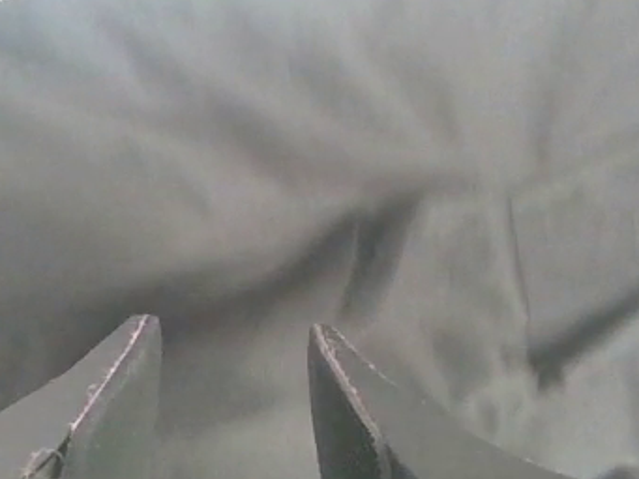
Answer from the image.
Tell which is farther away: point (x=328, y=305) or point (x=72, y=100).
Point (x=328, y=305).
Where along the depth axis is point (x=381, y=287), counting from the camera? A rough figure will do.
229 millimetres.
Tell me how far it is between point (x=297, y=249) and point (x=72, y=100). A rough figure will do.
76 millimetres.
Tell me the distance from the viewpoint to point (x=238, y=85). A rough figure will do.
192 millimetres.
